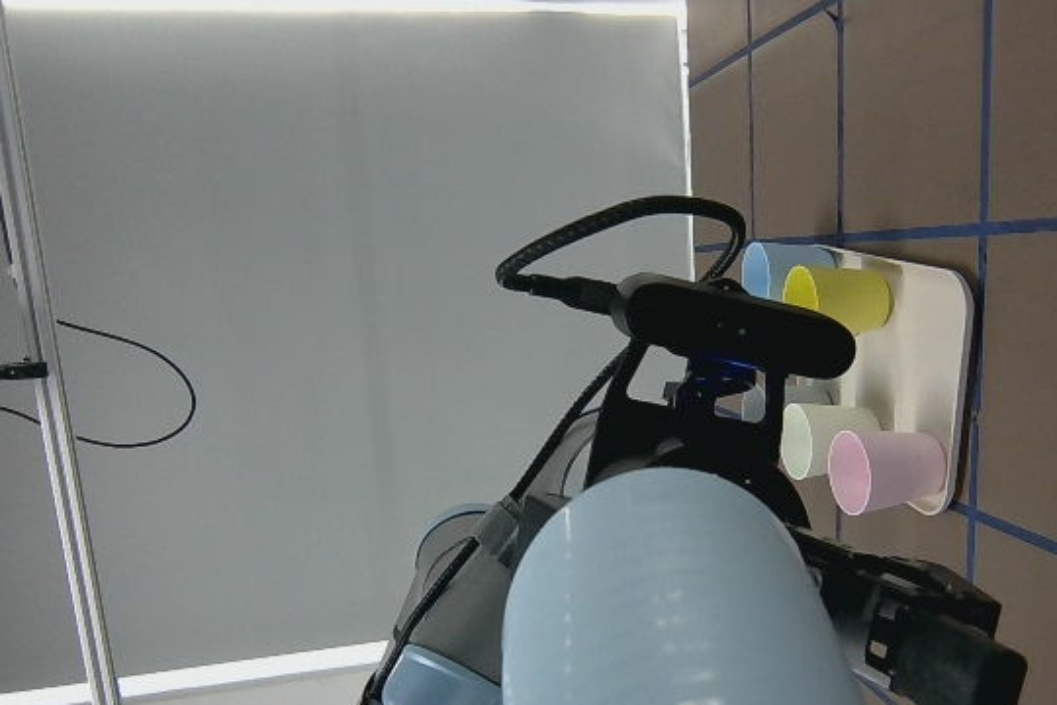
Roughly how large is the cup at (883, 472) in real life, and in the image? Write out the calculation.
Physical size ≈ 10.3 cm
Opposite edges: (830, 472), (946, 472)
Size in the image = 946 - 830 = 116 px
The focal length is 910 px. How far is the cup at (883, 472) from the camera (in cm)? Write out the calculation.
Depth = focal length × physical size / size in the image = 910 × 10.3 / 116 = 80.8 cm
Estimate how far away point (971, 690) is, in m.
0.219
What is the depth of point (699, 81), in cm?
132.0
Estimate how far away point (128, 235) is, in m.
1.930
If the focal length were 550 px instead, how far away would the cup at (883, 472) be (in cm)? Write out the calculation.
Depth = focal length × physical size / size in the image = 550 × 10.3 / 116 = 48.8 cm
